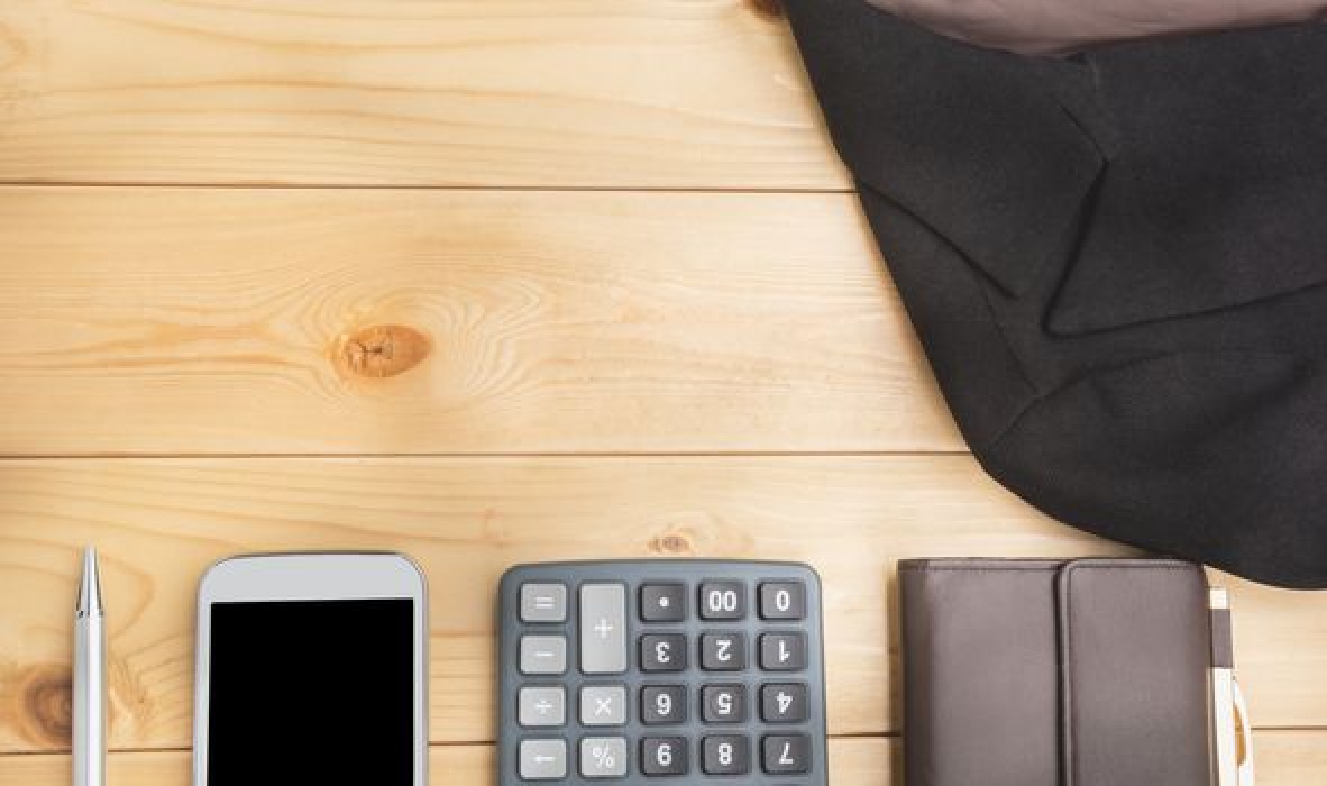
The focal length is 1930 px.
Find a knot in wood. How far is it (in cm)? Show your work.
Pixel: (382, 351)
Edges: (337, 358), (429, 344)
Size in the image = √((429 − 337)² + (358 − 344)²) = 93 px
Real size ≈ 3.0 cm
Depth = focal length × real size ÷ size in the image = 1930 × 3.0 ÷ 93 = 62.3 cm
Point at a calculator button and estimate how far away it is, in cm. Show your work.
Pixel: (602, 627)
Edges: (602, 585), (605, 672)
Size in the image = √((605 − 602)² + (672 − 585)²) = 87 px
Real size ≈ 2.8 cm
Depth = focal length × real size ÷ size in the image = 1930 × 2.8 ÷ 87 = 62.1 cm
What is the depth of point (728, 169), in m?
0.639
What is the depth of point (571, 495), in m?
0.629
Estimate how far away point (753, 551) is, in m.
0.632
